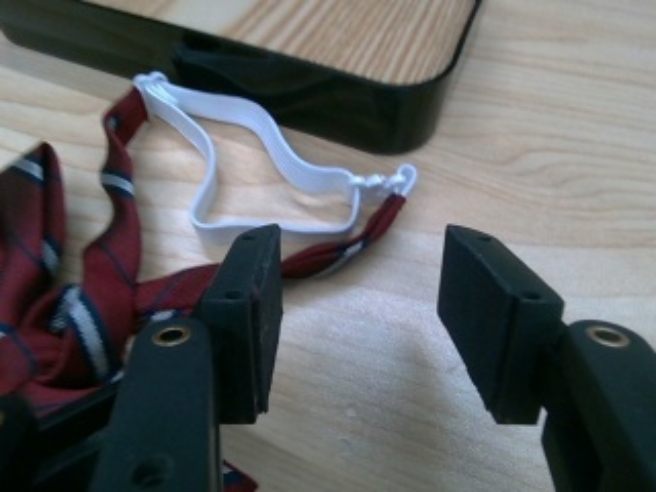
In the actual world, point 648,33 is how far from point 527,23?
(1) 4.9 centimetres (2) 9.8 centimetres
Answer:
1
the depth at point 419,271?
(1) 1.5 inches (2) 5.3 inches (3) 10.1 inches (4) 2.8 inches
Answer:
2
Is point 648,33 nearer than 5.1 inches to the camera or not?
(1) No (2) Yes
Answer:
1
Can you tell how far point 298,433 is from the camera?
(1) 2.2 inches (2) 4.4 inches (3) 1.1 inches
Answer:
2
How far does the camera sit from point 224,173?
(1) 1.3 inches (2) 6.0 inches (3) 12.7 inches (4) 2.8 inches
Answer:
2
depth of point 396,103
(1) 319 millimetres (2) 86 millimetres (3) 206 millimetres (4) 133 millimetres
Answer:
4
